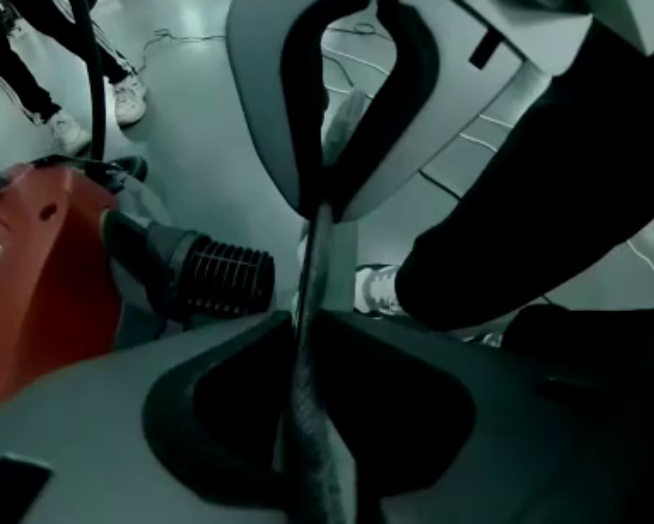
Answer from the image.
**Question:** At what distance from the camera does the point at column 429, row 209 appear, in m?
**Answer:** Close to 0.644 meters.

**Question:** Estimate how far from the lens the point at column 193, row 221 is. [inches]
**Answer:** The depth is 23.1 inches.

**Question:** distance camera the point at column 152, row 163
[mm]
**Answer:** Estimated at 618 millimeters.

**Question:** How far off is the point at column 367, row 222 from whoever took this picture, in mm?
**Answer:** Close to 614 millimeters.

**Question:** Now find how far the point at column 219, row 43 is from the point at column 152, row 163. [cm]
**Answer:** roughly 76.1 centimeters

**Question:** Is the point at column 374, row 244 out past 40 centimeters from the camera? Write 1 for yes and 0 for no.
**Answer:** 1

